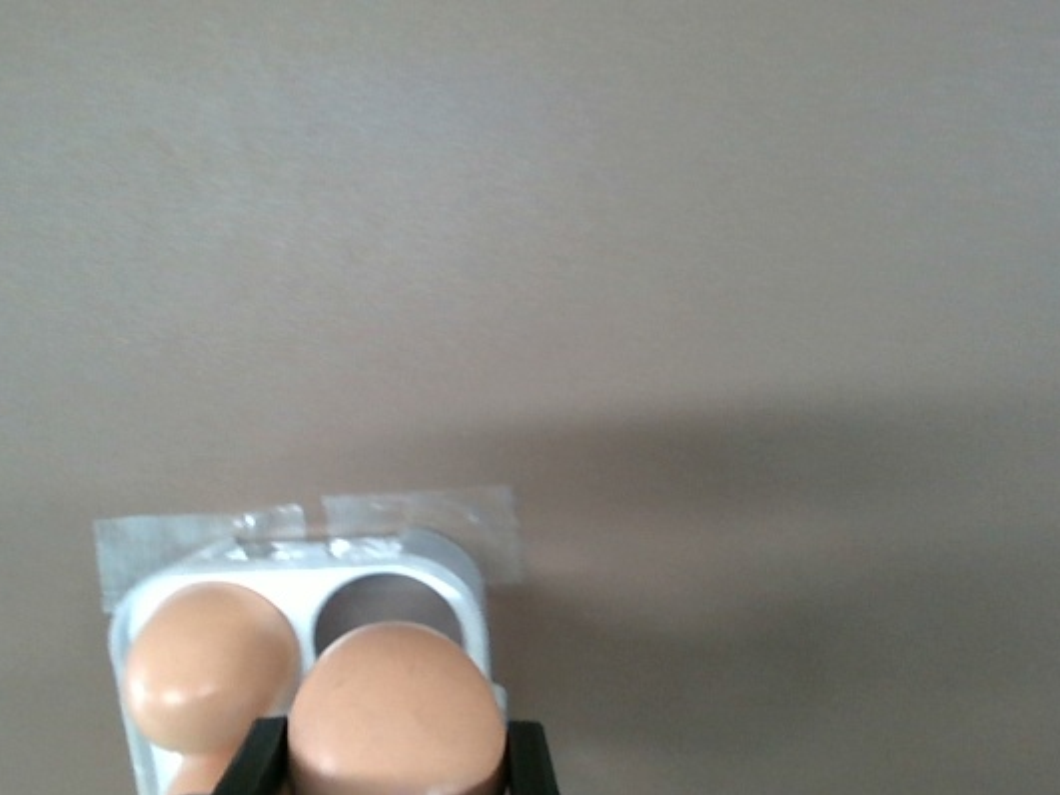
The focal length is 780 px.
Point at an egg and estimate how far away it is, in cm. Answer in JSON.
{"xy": [396, 724], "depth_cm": 14.0}
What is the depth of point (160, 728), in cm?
17.9
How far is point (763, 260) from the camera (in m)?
0.21
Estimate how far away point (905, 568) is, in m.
0.23
